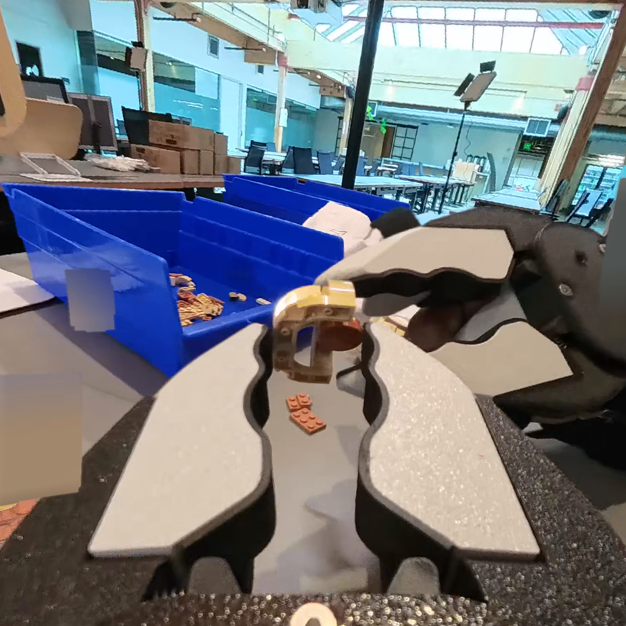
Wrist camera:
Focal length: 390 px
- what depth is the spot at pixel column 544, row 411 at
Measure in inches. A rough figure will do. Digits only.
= 6
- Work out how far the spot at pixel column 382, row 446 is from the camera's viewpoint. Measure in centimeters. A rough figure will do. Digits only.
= 8
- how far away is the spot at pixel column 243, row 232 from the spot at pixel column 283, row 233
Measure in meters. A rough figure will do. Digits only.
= 0.06
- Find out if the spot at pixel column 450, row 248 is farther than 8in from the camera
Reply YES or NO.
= NO.
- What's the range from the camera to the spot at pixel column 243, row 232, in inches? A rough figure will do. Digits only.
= 20
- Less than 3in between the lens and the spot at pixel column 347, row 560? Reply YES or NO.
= NO.
